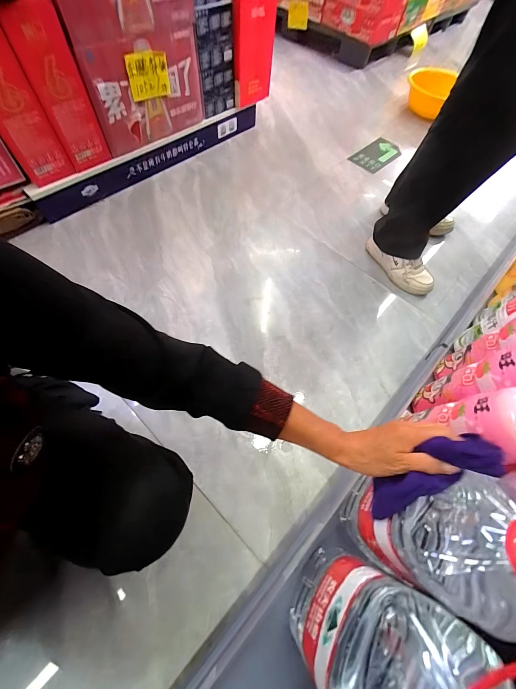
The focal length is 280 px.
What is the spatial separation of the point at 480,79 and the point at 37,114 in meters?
1.111

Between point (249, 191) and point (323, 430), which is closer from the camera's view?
point (323, 430)

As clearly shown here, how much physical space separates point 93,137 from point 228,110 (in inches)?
20.03

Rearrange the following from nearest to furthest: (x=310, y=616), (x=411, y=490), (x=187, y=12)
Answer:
(x=411, y=490), (x=310, y=616), (x=187, y=12)

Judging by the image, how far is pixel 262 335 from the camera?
78.8 cm

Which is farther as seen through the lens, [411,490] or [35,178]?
[35,178]

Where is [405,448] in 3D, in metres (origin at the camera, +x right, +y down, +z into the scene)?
(0.167, 0.117, 0.314)

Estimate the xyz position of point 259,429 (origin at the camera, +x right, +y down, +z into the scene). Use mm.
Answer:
(3, 111, 363)

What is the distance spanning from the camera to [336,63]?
149.7cm

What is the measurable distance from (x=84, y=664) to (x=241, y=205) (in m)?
1.281

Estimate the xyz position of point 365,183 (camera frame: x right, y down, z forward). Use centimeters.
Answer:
(43.4, -65.3, 112.4)

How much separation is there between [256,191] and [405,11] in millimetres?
1347

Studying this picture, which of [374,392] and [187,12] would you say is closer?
[374,392]

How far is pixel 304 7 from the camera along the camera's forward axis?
1359mm

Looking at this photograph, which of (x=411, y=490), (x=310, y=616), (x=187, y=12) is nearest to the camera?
(x=411, y=490)

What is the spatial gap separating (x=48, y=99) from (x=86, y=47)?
0.173 m

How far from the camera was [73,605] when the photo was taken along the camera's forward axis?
0.503m

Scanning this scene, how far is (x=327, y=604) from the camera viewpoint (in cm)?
32.4

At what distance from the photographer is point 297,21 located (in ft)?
4.955

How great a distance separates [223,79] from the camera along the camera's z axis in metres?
1.016

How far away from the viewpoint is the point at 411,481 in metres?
0.303

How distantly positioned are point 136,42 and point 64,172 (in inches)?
17.23

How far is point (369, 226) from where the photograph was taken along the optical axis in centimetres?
100.0
